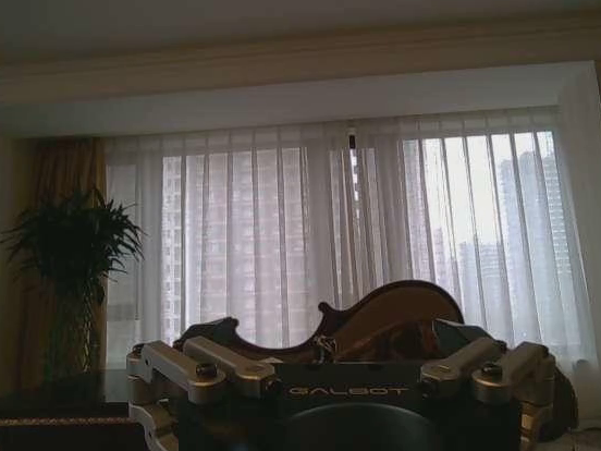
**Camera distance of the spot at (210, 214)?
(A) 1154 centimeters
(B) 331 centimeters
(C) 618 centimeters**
(B) 331 centimeters

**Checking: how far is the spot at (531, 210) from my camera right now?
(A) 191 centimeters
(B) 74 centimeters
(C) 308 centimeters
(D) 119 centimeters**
(C) 308 centimeters

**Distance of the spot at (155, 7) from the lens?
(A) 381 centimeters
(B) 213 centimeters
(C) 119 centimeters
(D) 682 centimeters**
(B) 213 centimeters

